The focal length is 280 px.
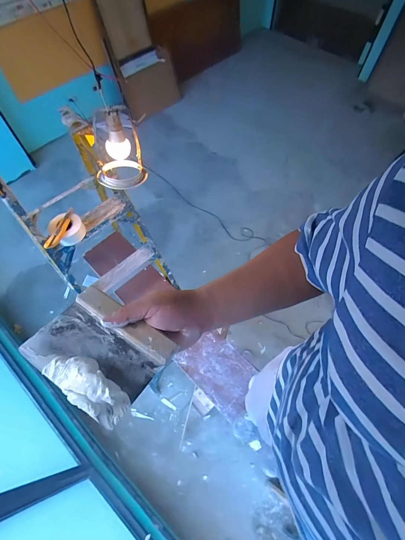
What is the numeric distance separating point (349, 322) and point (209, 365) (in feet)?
3.759

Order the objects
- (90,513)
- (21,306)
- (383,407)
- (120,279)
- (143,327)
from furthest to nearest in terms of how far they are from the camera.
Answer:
(21,306) > (90,513) > (120,279) > (143,327) > (383,407)

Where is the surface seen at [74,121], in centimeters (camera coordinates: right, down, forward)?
(-39.7, -46.1, 87.1)

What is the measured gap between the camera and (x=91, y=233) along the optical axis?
1042 millimetres

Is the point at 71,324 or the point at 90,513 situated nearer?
the point at 71,324

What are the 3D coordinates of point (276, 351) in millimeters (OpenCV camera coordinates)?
(531, 587, 2013)

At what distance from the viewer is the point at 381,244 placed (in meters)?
0.222

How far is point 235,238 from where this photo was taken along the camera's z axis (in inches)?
101.29

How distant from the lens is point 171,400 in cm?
198.3

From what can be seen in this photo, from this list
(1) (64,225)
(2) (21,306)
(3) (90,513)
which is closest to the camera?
(1) (64,225)

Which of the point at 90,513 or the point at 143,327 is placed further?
the point at 90,513

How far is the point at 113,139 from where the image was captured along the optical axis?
73.7 centimetres

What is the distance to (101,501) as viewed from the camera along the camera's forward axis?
1553mm

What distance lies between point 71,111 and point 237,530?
7.436ft

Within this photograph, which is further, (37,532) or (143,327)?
(37,532)

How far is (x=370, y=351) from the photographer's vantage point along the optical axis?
215 millimetres

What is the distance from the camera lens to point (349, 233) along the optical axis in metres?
0.276

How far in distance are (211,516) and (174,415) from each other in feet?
1.957

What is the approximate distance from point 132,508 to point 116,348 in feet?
5.979

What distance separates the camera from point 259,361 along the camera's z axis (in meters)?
2.013

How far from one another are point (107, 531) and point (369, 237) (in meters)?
1.977

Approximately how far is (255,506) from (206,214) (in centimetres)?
226.1

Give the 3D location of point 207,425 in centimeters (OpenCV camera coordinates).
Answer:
(3.1, 105.2, 190.2)
